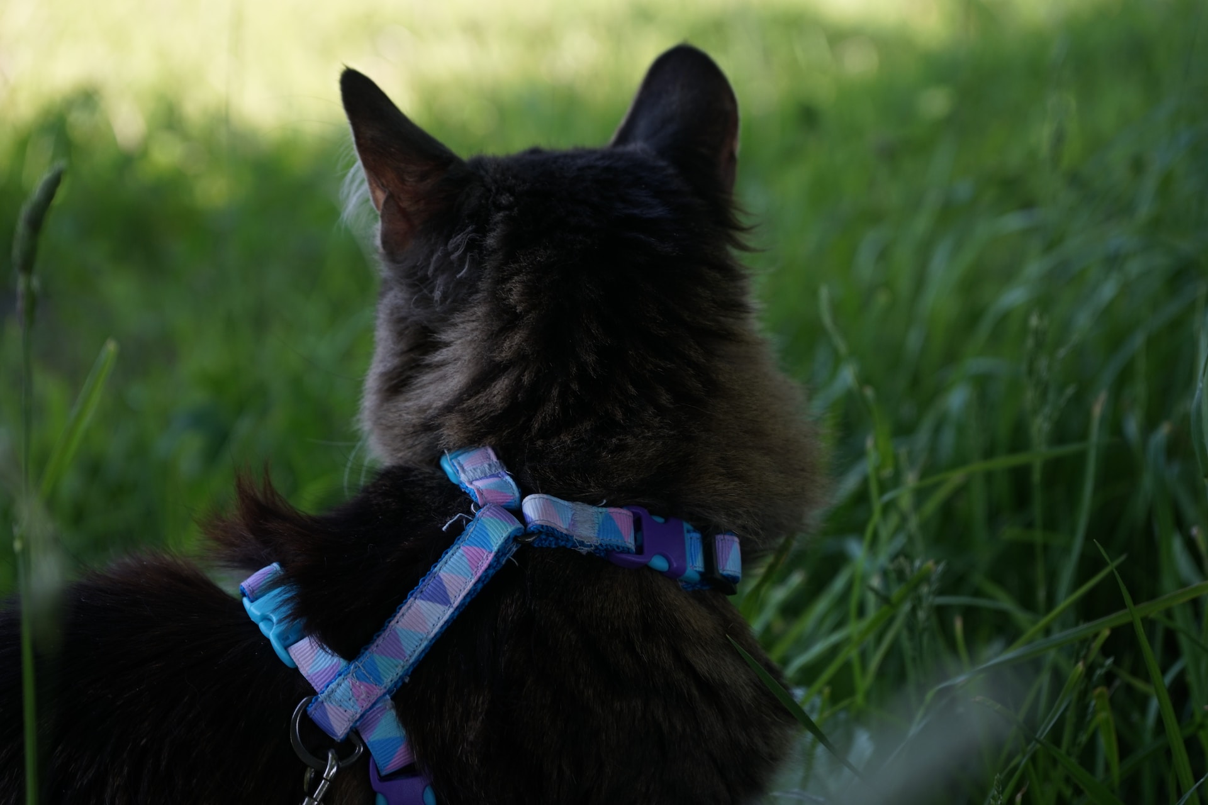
The metal d-ring is approximately 16 mm in width.
The real width of the triangle patterned strap at <418, 623> is roughly 11 mm.
Relative to the camera, the triangle patterned strap at <418, 623> sits at a depth of 288 mm.
The span of the side-release buckle at <682, 553> along its longest direction is 28 mm.
The physical width of the side-release buckle at <682, 553> comes out to 14 mm.
